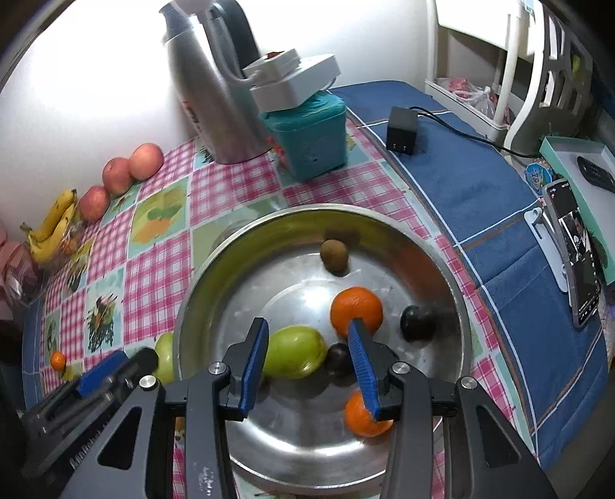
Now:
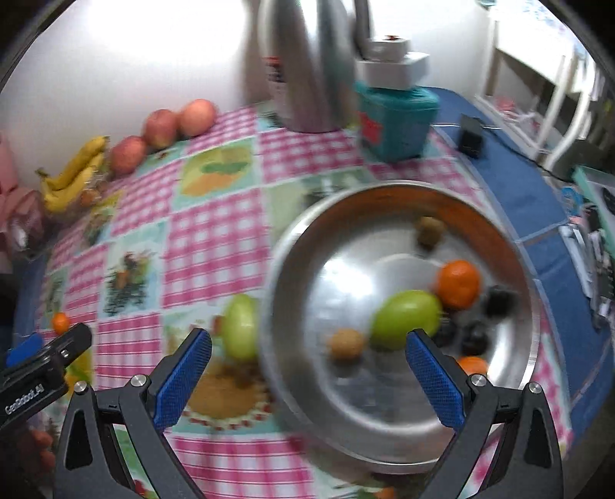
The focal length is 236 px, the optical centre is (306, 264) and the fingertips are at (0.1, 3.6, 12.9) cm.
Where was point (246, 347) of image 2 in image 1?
[168, 378]
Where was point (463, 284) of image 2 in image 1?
[358, 313]
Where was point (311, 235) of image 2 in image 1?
[213, 278]
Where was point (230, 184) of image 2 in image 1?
[167, 229]
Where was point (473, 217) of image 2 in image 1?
[383, 231]
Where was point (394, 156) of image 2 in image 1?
[307, 174]
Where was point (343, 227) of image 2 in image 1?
[246, 263]
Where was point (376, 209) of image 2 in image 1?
[279, 239]
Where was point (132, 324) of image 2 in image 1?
[106, 358]
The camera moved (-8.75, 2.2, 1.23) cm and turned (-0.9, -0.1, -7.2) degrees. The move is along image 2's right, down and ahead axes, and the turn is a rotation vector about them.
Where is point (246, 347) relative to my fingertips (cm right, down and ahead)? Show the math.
In image 1: (168, 378)
Lens distortion: too large to triangulate
Depth by eye ≈ 14.7 cm
Right of the camera ≈ -4.0 cm
Down from the camera ≈ 5.5 cm
From the fingertips = (right, down, depth) − fingertips = (-4.0, 5.5, 14.7) − (0.1, 3.6, 12.9) = (-4.1, 1.9, 1.8) cm
Would the fingertips close on that exact spot? no
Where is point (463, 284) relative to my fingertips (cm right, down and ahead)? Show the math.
In image 1: (358, 313)
Lens distortion: too large to triangulate
Depth by eye ≈ 14.6 cm
Right of the camera ≈ 11.5 cm
Down from the camera ≈ 1.5 cm
From the fingertips = (right, down, depth) − fingertips = (11.5, 1.5, 14.6) − (0.1, 3.6, 12.9) = (11.4, -2.1, 1.7) cm
Would the fingertips close on that exact spot? no
